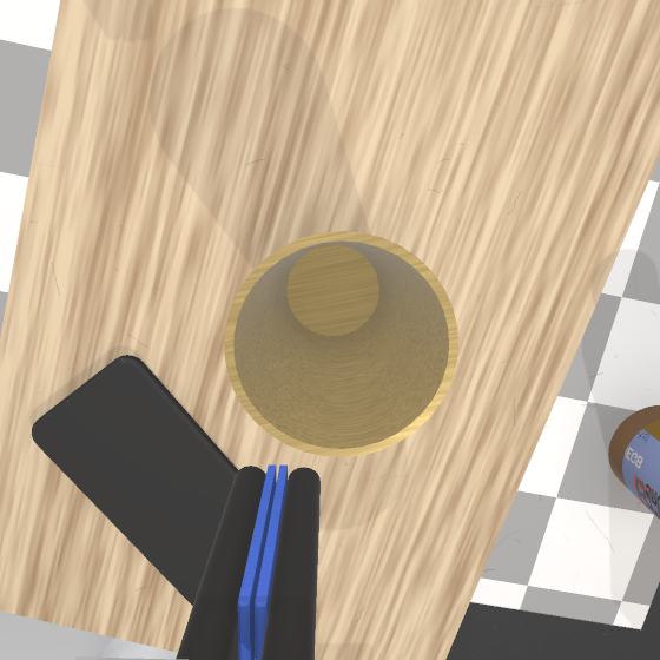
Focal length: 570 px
The cup at pixel 341,343 lies at roughly 28 centimeters from the camera.
The estimated distance from the cup at pixel 341,343 to the surface at 450,192 is 9 centimeters.
From the look of it, the phone at pixel 143,467 is 30 centimeters from the camera.
The camera's distance to the surface at 595,211 comes out to 28 centimeters.
The phone at pixel 143,467 lies at a distance from the surface at 171,241 of about 12 centimeters.
In camera coordinates, the surface at 380,621 has a depth of 34 centimeters.
